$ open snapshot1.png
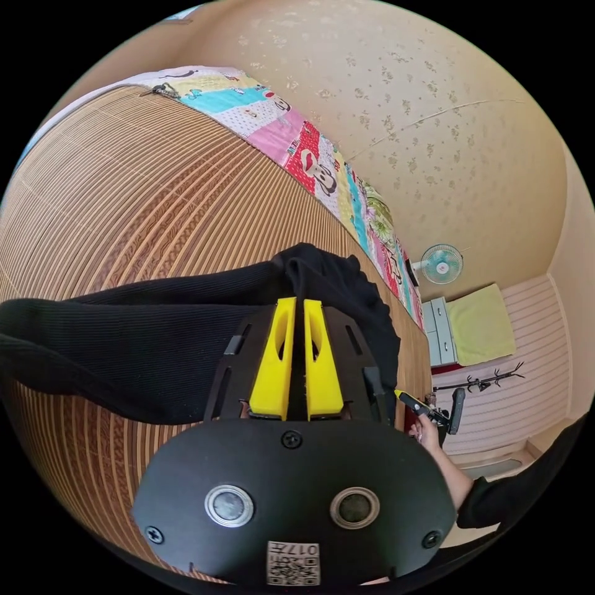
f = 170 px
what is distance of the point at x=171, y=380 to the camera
4.2 inches

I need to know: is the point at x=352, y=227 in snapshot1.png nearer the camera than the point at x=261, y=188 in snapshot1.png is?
no

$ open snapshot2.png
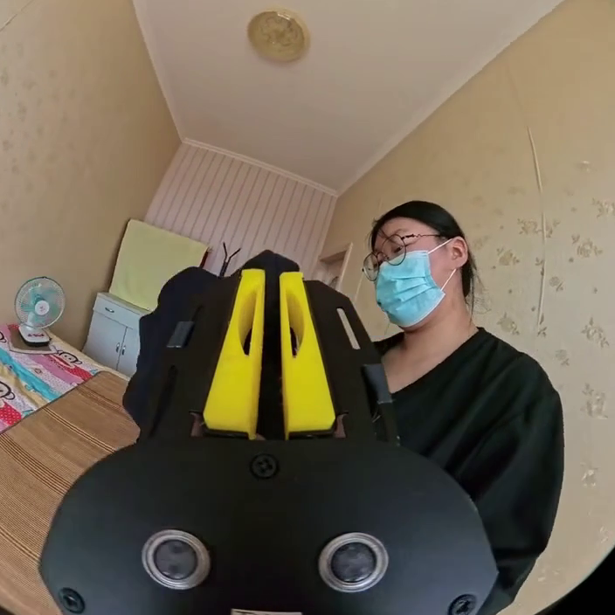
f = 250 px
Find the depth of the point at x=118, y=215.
82.4 inches

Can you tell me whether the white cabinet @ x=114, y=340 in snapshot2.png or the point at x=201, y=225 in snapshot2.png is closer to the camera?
the white cabinet @ x=114, y=340 in snapshot2.png

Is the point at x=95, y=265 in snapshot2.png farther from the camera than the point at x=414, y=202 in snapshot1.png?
yes

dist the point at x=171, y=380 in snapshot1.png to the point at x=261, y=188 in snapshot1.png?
12.6 inches

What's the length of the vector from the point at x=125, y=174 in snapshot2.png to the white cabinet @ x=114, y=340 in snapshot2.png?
73.5 inches

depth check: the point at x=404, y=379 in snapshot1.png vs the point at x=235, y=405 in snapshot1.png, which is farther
the point at x=404, y=379 in snapshot1.png

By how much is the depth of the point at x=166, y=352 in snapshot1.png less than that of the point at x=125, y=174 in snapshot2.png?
72.6 inches

